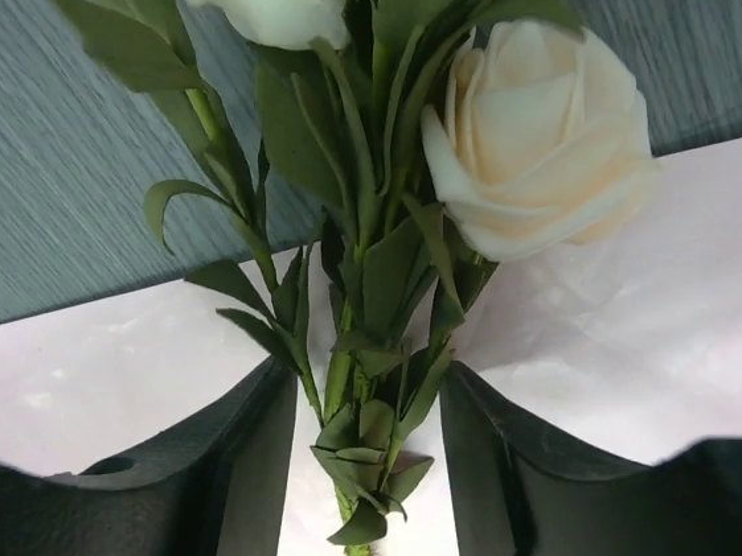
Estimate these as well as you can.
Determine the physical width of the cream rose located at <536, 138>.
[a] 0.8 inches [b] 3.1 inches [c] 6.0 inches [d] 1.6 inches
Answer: [d] 1.6 inches
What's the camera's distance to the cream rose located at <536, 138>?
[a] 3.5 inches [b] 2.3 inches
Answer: [a] 3.5 inches
